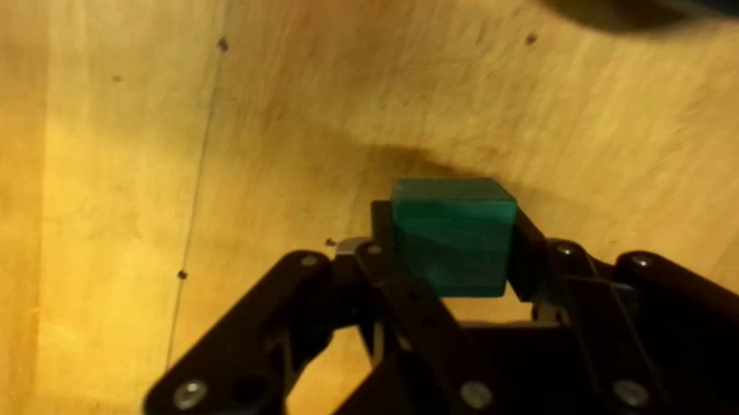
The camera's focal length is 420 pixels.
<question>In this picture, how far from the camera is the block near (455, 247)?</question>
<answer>0.151 m</answer>
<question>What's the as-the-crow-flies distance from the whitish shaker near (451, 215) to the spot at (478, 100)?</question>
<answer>not found</answer>
